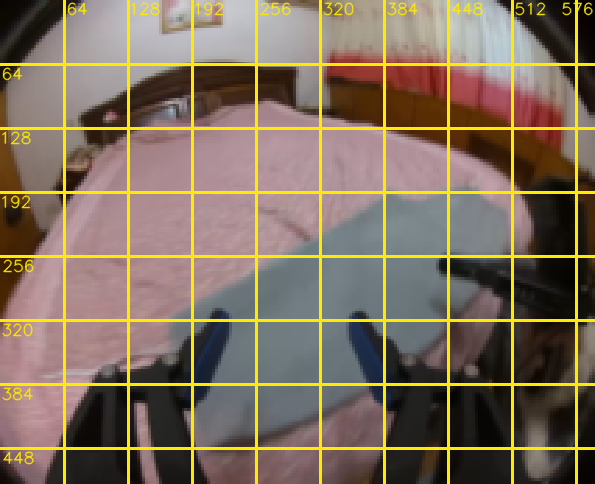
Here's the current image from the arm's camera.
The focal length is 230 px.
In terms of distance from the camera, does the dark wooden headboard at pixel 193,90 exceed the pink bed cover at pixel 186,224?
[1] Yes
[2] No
[1] Yes
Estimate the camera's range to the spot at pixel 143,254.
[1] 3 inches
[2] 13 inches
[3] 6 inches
[2] 13 inches
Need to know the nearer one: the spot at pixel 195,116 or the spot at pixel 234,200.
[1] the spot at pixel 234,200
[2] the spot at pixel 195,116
[1] the spot at pixel 234,200
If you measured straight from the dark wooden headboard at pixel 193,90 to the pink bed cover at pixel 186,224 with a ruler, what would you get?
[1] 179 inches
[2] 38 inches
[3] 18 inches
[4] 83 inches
[4] 83 inches
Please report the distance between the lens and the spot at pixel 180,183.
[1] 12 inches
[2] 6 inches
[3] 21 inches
[3] 21 inches
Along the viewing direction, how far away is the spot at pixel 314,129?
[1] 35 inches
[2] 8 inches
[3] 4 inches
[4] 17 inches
[1] 35 inches
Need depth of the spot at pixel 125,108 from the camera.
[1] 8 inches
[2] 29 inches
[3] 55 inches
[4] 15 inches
[3] 55 inches
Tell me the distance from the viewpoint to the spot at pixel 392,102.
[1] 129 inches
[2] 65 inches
[2] 65 inches
